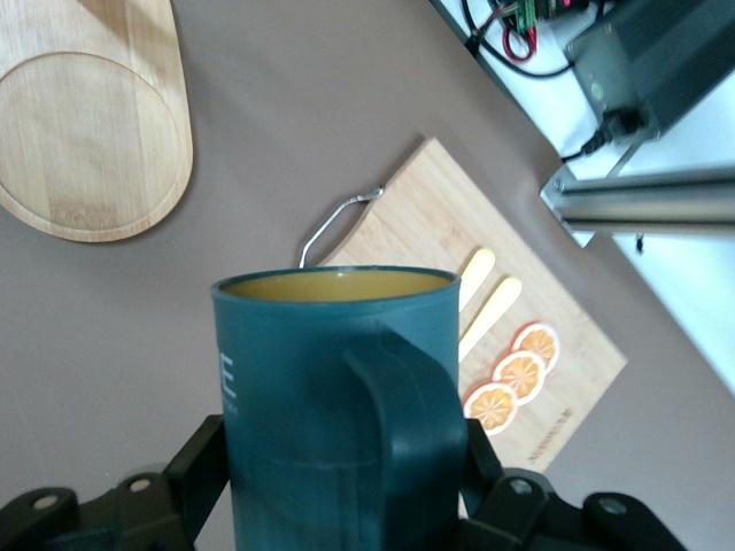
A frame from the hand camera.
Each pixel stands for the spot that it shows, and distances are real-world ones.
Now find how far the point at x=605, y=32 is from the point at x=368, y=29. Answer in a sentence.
distance from the point at x=368, y=29 to the point at x=605, y=32 is roughly 21.1 cm
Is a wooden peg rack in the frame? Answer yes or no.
no
